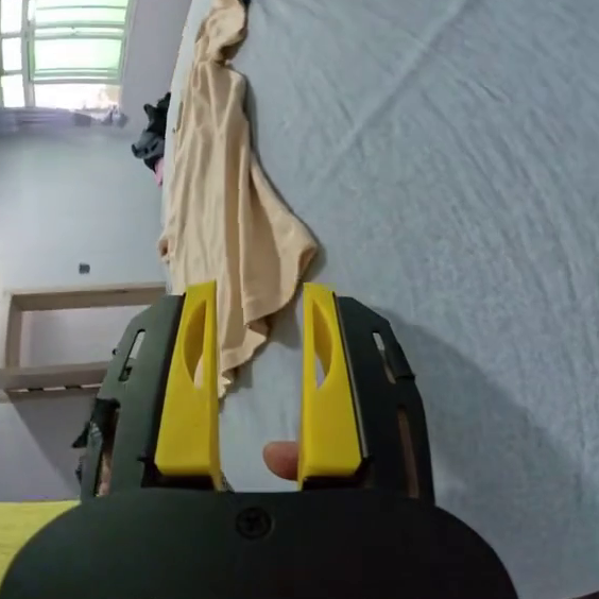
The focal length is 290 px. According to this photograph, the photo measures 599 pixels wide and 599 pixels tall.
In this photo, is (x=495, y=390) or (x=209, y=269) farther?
(x=209, y=269)

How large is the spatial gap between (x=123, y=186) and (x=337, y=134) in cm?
410.1

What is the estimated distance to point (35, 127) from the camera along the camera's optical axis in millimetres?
2857

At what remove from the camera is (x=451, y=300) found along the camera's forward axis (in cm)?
15.9

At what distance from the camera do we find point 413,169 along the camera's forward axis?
172 millimetres

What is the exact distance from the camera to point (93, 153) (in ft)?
10.694

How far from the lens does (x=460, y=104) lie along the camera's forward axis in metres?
0.136

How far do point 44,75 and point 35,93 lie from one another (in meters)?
0.337

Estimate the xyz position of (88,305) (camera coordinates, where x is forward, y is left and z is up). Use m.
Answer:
(2.771, 2.358, -0.069)

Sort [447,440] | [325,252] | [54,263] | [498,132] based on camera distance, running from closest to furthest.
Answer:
1. [498,132]
2. [447,440]
3. [325,252]
4. [54,263]

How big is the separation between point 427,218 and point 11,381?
276.6 cm

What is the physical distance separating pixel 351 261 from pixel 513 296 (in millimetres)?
124

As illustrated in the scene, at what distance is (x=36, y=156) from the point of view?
9.147ft

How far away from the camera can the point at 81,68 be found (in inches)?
102.10

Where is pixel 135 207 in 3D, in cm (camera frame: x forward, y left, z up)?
(326.7, 206.5, 118.5)

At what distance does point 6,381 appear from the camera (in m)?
1.507

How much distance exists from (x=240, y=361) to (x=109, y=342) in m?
3.044

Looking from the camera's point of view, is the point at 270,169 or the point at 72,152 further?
the point at 72,152

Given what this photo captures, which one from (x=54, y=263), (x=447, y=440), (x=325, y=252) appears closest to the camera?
(x=447, y=440)

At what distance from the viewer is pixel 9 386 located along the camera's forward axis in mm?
1630

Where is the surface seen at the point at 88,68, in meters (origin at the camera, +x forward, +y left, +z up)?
(2.645, 2.815, 3.275)

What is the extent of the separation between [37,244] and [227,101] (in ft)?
11.756

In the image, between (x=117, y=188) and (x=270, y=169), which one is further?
(x=117, y=188)
